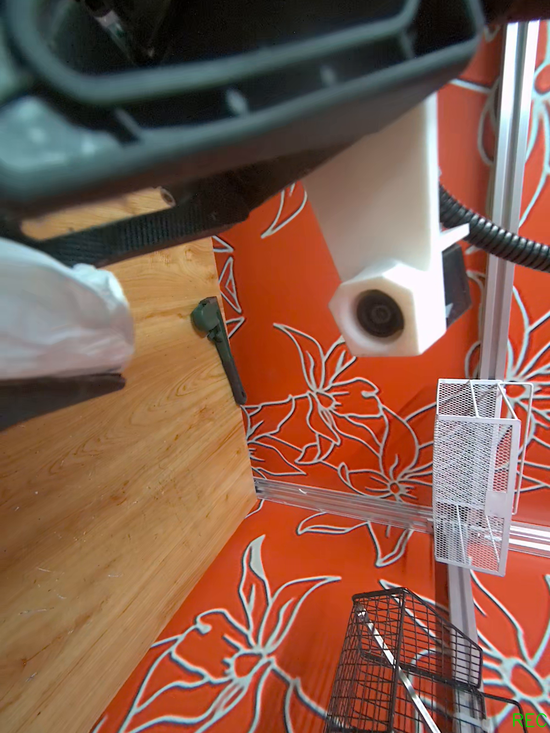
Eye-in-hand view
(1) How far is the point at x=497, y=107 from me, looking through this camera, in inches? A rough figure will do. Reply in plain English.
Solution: 16 in, roughly.
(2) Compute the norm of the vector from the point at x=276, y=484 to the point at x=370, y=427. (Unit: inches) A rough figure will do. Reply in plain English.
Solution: About 11 in.
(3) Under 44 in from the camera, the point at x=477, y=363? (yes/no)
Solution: Yes.
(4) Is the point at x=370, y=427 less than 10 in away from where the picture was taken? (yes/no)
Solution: No.
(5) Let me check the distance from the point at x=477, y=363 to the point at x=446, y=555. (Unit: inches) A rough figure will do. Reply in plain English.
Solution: Around 12 in, point to point.
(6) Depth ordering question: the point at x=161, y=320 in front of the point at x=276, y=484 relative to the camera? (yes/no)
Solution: Yes.
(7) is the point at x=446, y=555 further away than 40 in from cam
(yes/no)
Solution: No.
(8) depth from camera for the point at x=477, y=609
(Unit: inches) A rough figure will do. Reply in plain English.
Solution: 18 in from the camera.
